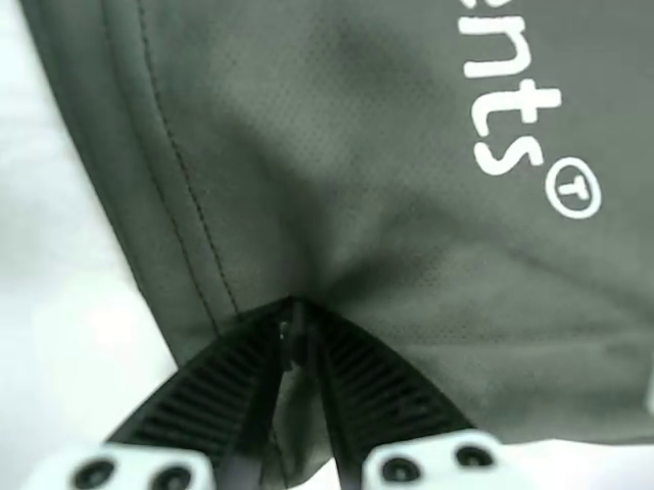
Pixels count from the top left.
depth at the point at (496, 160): 10.8 cm
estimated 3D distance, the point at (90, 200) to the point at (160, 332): 3.8 cm
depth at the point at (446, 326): 12.4 cm
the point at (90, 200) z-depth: 10.6 cm
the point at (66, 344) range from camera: 12.4 cm
